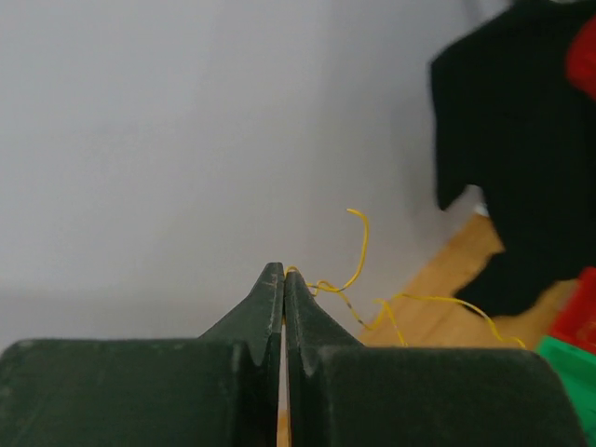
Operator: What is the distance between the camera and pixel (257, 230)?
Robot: 25.3 inches
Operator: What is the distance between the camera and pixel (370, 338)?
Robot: 30.2 inches
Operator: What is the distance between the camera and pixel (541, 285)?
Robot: 24.9 inches
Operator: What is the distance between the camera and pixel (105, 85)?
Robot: 18.6 inches
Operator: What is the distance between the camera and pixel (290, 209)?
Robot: 25.9 inches
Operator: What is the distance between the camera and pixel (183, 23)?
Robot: 19.2 inches
